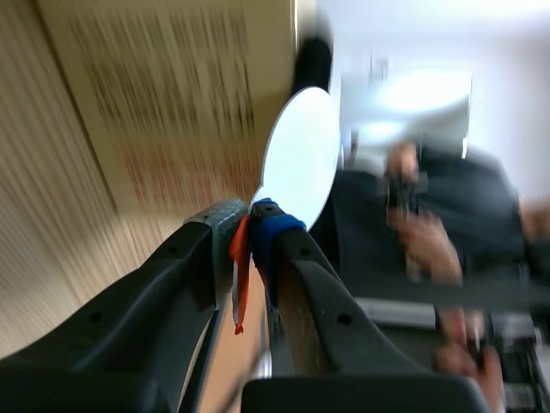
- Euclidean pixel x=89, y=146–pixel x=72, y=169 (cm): 1.5
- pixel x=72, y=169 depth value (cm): 15.6
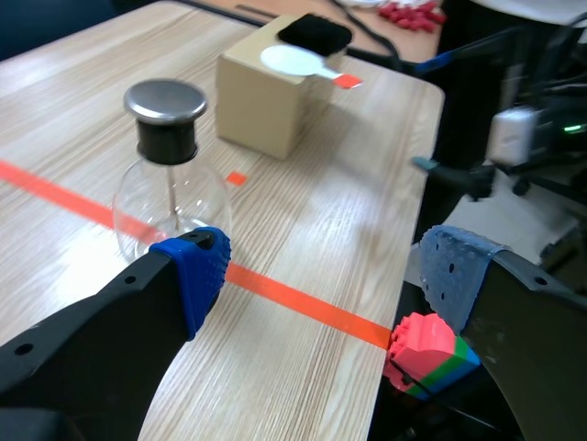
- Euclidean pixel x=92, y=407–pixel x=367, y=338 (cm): 26.1
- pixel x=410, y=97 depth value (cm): 61.3
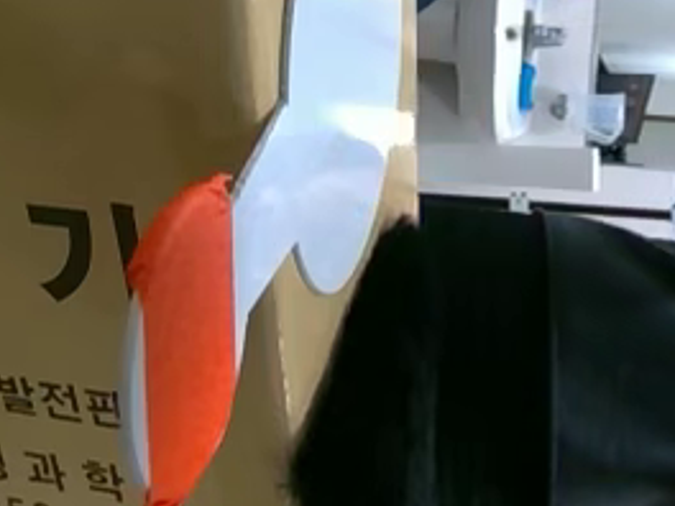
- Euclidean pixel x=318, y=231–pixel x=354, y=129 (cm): 1.9
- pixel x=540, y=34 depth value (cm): 246.4
